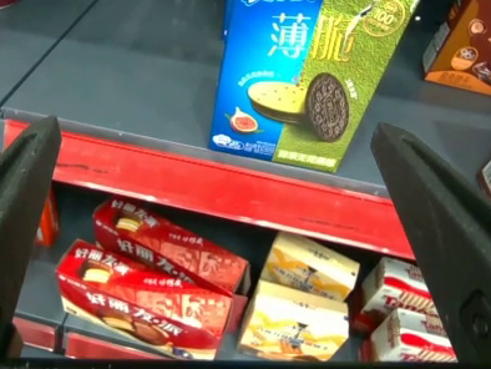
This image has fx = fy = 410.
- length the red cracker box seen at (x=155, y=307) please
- 0.224 metres.
